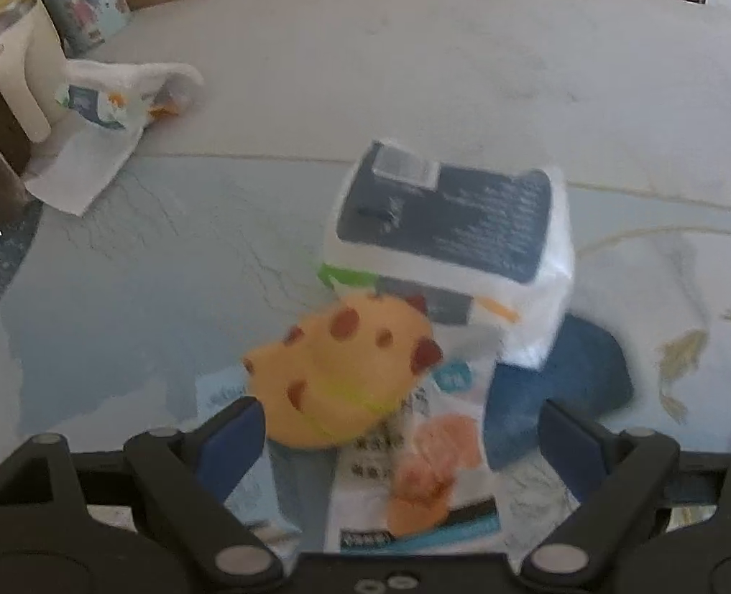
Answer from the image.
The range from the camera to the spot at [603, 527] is 2.4 in.
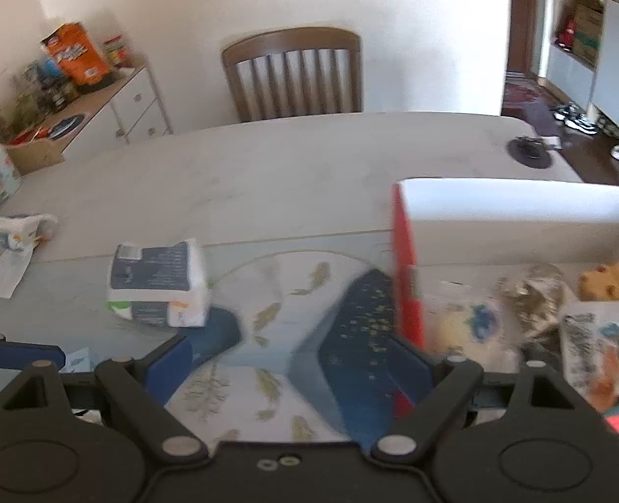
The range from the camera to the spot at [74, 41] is 31.0 in.
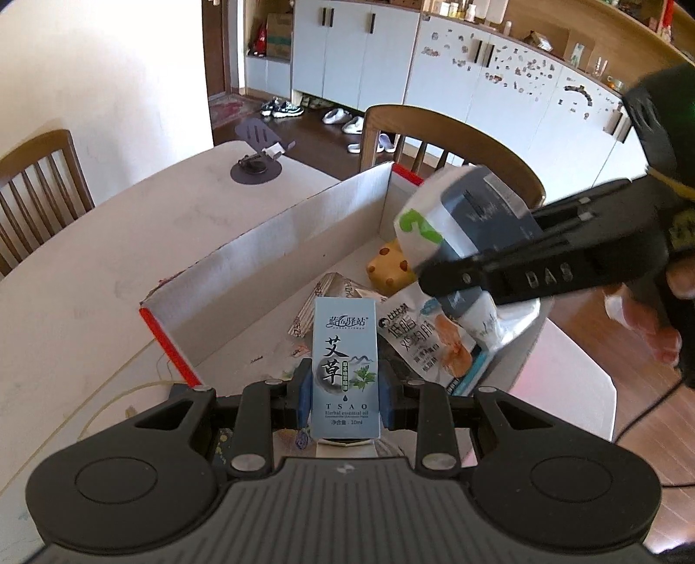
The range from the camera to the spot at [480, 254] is 6.2 in.
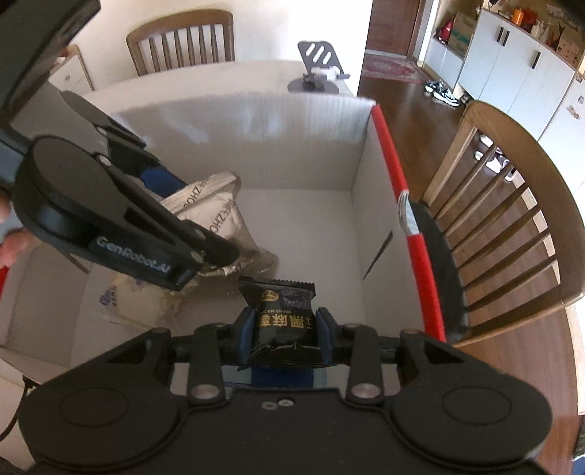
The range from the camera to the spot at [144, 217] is 3.8 in.
